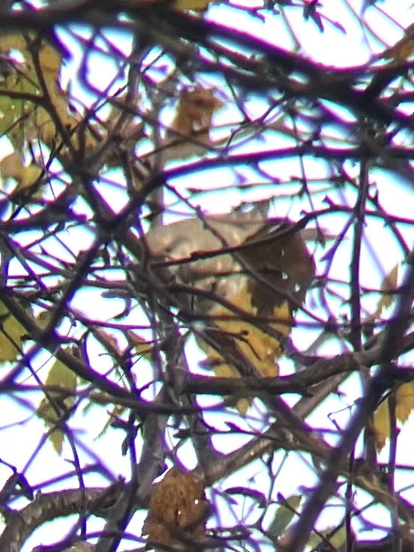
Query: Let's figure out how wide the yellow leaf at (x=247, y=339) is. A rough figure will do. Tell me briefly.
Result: A grasp on the yellow leaf at (x=247, y=339) requires a jaw opening of about 4 cm.
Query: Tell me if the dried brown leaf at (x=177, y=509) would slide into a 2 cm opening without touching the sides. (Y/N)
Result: N
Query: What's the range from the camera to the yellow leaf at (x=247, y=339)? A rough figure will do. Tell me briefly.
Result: Measured from the camera, the yellow leaf at (x=247, y=339) is 89 cm away.
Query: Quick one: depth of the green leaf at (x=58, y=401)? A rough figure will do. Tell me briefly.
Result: The green leaf at (x=58, y=401) appears at a camera distance of 91 cm.
